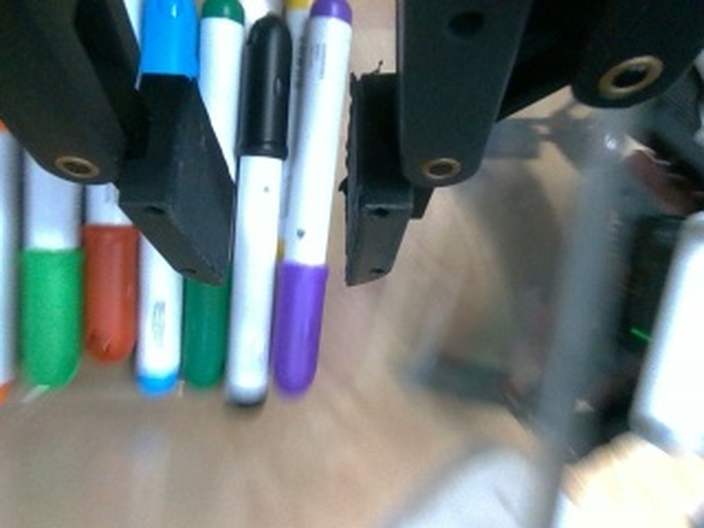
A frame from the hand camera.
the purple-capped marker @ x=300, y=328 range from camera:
16.1 centimeters
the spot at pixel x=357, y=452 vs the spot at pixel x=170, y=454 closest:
The spot at pixel x=170, y=454
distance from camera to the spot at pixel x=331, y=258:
20.2 centimeters
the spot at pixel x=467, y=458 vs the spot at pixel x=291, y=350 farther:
The spot at pixel x=467, y=458
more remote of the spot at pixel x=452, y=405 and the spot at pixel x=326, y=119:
The spot at pixel x=452, y=405
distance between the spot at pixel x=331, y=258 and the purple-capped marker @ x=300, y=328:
4.8 centimeters
